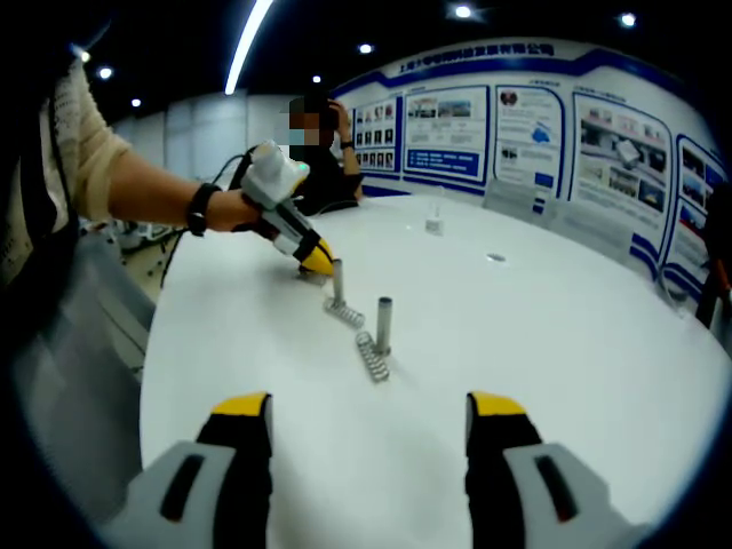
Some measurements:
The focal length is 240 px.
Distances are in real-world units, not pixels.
[INFO] measured distance pixel [363, 138] to pixel [421, 364]: 375.7cm
[INFO] est. distance pixel [177, 212] to pixel [516, 178]: 228.7cm
[INFO] z offset pixel [516, 178] from pixel [185, 275]: 135.1cm
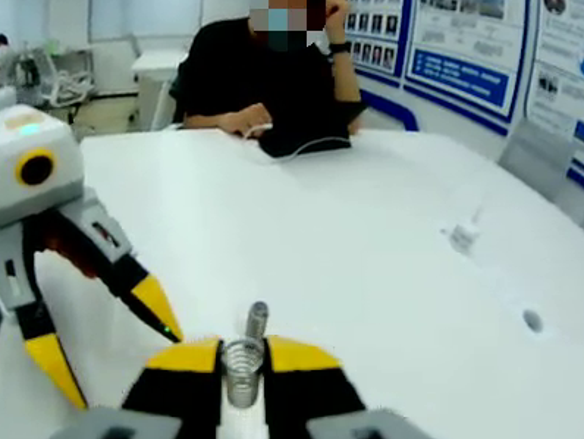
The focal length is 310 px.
[INFO] measured distance pixel [41, 370] to pixel [24, 311]: 9.9cm
[INFO] est. distance pixel [138, 326] to pixel [283, 272]: 16.4cm
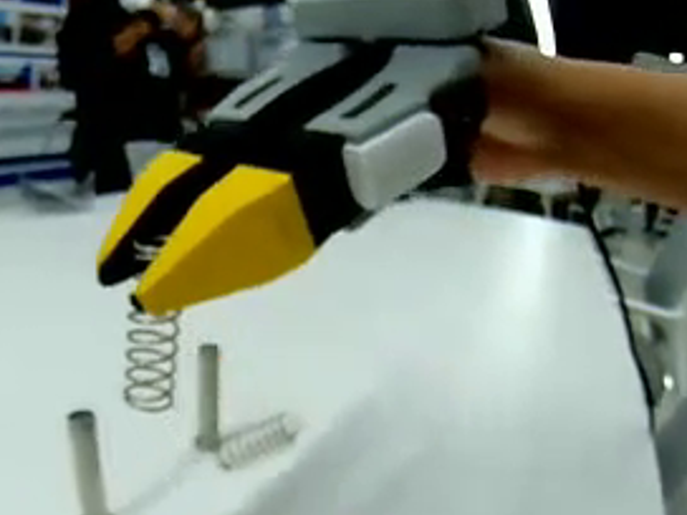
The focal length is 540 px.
[INFO] measured distance pixel [59, 513] to pixel [291, 448]: 12.9cm
[INFO] est. distance pixel [306, 238] to pixel [16, 76]: 247.3cm
